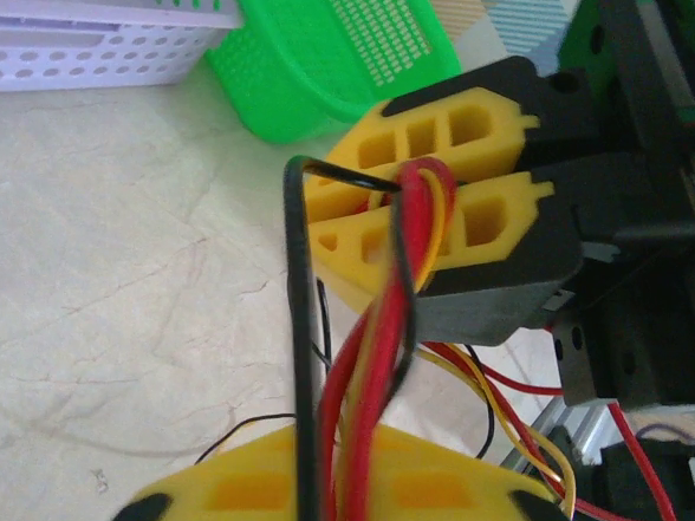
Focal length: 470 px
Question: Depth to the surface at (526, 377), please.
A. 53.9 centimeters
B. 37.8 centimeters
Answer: A.

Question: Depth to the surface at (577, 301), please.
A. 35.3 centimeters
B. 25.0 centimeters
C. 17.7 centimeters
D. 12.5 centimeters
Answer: D.

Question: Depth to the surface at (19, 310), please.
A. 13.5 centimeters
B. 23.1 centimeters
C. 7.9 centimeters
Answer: B.

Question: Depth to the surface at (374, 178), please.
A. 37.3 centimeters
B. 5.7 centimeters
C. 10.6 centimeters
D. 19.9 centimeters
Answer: C.

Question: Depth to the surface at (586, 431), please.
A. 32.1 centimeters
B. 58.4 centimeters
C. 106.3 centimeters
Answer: B.

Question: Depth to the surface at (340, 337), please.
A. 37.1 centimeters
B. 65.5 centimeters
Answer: A.

